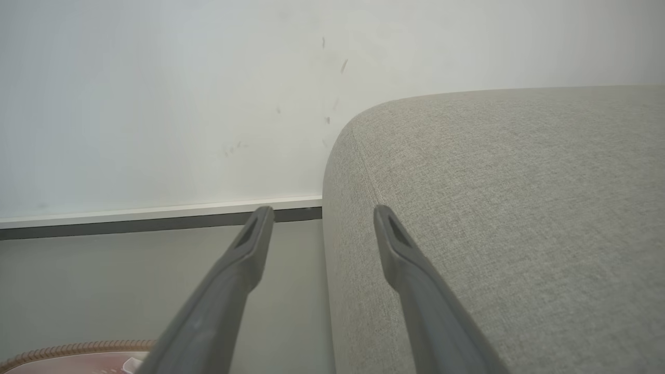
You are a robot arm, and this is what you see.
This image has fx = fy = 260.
Please verify whether the lens is less than 40 inches from the white skirting strip at pixel [156, 211].
(A) No
(B) Yes
(B)
The white wall at pixel [156, 103] or the point at [473, 244]: which one is farther away from the camera?
(A) the point at [473, 244]
(B) the white wall at pixel [156, 103]
(B)
closer one? the point at [532, 66] / the point at [495, 115]
(A) the point at [532, 66]
(B) the point at [495, 115]
(B)
How far from the camera would you say the point at [181, 159] is?
(A) 4.7 inches
(B) 9.6 inches
(C) 19.6 inches
(D) 39.8 inches
(C)
